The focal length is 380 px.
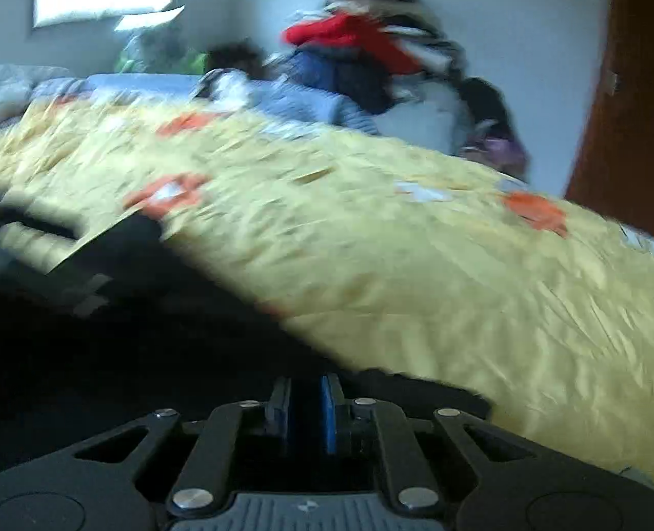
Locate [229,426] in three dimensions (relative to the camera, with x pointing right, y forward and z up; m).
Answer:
(-0.021, 0.077, -0.035)

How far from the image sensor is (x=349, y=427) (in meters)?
0.089

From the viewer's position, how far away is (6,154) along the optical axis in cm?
50.4

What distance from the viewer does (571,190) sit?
1.904m

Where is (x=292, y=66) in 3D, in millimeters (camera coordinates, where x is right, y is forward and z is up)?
(-158, 1714, 991)

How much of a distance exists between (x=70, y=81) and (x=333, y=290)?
4.931 feet

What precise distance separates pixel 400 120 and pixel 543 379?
1755mm

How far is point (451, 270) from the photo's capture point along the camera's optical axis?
0.285 m

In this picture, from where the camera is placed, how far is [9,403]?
0.436 ft

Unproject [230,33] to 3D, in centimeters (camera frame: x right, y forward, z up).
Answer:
(-74.8, 261.4, 189.5)

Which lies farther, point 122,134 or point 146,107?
point 146,107

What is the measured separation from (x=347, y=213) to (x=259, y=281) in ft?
0.419

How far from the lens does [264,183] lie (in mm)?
396

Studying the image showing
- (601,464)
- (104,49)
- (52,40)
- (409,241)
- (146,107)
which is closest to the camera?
(601,464)

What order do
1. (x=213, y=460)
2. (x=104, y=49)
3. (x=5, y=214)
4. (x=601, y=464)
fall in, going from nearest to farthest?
(x=213, y=460)
(x=601, y=464)
(x=5, y=214)
(x=104, y=49)

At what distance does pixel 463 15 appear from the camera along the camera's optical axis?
182.2 cm

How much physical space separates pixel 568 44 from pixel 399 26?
991 millimetres

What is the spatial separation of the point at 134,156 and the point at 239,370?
0.431 metres

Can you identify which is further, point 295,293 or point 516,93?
point 516,93

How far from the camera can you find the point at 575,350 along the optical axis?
0.216 metres

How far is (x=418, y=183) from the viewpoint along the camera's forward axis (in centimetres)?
43.8

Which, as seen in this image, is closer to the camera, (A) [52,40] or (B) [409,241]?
(B) [409,241]

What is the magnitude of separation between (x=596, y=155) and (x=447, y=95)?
95.0cm
